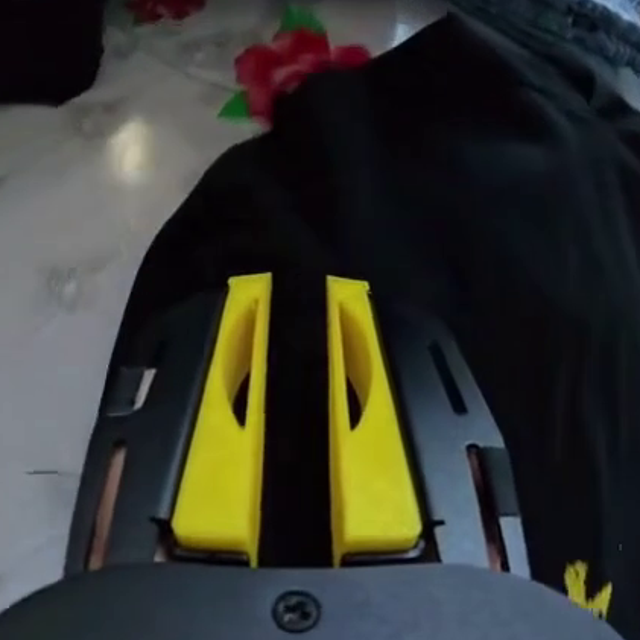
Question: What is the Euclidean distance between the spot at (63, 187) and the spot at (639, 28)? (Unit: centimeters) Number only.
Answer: 55.7

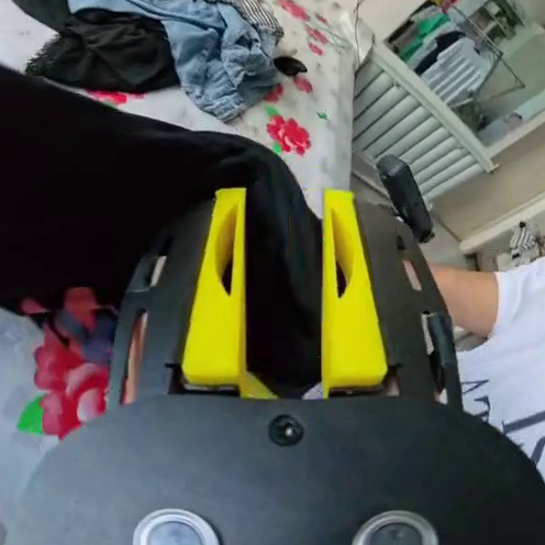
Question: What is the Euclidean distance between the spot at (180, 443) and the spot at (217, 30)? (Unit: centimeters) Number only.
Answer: 74.3

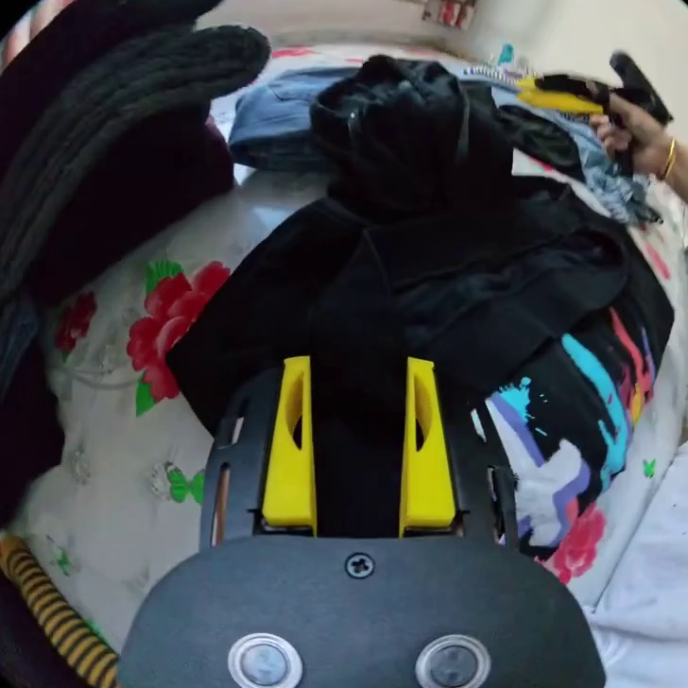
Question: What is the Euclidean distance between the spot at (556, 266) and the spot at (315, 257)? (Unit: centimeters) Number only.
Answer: 24.9

